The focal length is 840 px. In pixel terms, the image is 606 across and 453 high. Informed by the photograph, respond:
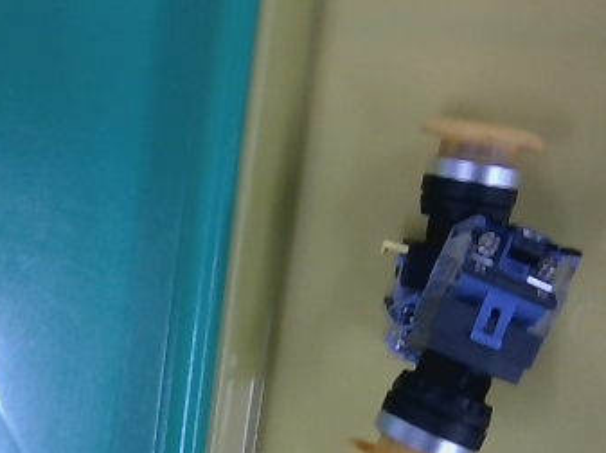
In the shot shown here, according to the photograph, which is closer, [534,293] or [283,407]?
[534,293]

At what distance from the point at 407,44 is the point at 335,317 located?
9.3cm

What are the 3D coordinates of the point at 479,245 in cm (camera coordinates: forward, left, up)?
(22.2, -4.6, -0.5)

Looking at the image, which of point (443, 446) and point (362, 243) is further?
point (362, 243)

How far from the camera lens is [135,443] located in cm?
28.1

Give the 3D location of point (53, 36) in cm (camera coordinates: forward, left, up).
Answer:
(28.2, 8.3, 6.3)

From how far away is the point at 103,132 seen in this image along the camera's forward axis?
282 millimetres

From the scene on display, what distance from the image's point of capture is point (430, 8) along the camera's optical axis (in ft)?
0.919

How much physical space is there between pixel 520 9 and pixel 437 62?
0.101 feet

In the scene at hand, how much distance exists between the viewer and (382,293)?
0.283 meters

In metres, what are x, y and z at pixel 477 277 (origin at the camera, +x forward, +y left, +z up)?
(0.218, -0.045, -0.013)

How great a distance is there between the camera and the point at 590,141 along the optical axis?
28.0 cm

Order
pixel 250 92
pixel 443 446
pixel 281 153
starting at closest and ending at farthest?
pixel 443 446 < pixel 250 92 < pixel 281 153

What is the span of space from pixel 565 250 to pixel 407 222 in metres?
0.069

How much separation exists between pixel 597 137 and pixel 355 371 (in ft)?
0.362

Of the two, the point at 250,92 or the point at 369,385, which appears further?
the point at 369,385

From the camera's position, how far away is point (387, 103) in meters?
0.281

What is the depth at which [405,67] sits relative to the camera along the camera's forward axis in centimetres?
28.1

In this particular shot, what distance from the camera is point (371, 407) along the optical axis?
284 millimetres

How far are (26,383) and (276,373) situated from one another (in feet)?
0.286

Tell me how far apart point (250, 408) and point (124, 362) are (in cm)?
4.6

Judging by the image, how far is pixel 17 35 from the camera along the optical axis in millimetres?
283

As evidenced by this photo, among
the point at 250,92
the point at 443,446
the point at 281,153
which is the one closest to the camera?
the point at 443,446
